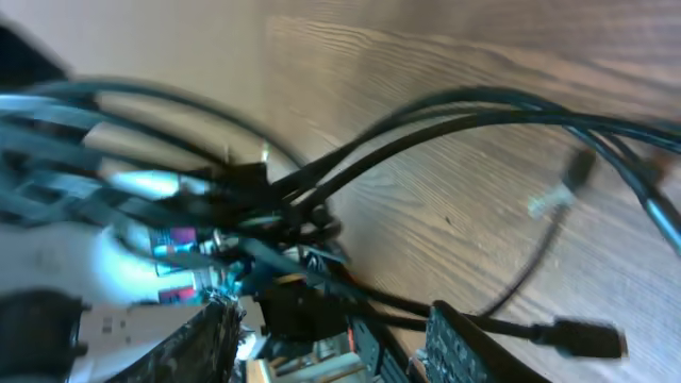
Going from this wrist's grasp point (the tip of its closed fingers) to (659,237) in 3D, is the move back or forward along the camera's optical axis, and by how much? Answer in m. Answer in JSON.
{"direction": "forward", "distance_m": 0.091}

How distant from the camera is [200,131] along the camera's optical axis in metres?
0.900

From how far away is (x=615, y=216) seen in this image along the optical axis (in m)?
0.203

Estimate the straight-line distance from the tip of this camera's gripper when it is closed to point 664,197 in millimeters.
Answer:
195

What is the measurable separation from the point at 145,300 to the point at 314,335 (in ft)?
0.728

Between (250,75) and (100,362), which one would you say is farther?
(250,75)

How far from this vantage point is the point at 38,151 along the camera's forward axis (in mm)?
113

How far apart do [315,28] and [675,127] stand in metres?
0.486

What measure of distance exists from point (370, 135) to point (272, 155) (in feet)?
1.657

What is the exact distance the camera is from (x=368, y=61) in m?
0.423

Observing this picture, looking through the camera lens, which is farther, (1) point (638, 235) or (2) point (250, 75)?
(2) point (250, 75)

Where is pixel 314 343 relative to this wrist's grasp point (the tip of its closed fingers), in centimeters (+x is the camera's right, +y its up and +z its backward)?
(-3.2, -18.1, -38.9)

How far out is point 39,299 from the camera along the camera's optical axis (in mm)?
322

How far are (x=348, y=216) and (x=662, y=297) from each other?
38.4cm

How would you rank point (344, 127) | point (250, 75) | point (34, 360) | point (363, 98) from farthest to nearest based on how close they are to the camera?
point (250, 75) > point (344, 127) > point (363, 98) > point (34, 360)

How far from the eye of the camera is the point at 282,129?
2.585 feet

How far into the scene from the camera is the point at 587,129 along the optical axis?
210 millimetres

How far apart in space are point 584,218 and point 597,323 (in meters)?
0.069

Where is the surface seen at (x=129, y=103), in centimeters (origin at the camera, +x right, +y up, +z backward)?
(-48.8, 20.1, -80.2)

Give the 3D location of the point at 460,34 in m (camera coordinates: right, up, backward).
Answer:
(0.104, 0.131, -0.290)

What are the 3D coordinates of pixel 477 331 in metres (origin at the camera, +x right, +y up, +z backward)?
(0.030, -0.030, -0.074)

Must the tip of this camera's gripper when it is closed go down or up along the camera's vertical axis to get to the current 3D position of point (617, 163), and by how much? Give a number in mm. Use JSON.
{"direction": "up", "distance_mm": 50}

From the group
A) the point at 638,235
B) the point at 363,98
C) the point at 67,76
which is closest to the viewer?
the point at 67,76

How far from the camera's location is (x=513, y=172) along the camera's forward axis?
0.262 m

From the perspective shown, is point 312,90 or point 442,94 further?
point 312,90

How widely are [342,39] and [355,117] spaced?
111mm

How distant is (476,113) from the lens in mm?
285
